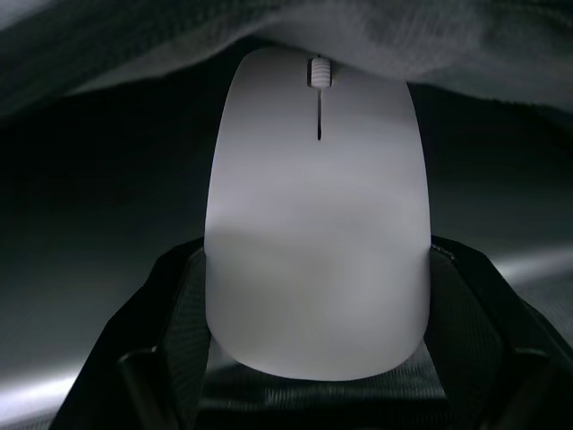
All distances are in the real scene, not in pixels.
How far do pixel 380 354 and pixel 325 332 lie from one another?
1.4 centimetres

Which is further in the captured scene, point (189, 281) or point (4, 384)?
point (4, 384)

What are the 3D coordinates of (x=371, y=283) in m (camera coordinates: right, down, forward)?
(0.019, 0.016, 0.080)

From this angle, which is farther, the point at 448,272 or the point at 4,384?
the point at 4,384

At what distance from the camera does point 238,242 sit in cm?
8.2

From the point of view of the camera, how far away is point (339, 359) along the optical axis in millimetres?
79

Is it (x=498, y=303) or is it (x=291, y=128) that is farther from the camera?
(x=291, y=128)

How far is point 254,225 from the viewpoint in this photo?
8.3 centimetres

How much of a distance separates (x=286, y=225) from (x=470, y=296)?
0.041 meters

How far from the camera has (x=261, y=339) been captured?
3.17 inches

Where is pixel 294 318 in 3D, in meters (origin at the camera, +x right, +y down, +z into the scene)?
(0.002, 0.024, 0.080)

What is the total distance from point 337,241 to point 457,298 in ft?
0.090

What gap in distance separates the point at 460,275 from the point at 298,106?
0.057m

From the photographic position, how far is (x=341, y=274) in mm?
80

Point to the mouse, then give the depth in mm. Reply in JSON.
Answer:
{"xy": [315, 216], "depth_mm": 83}

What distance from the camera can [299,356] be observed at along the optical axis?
0.080 metres

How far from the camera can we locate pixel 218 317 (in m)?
0.082

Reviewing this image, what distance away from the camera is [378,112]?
9.4 cm
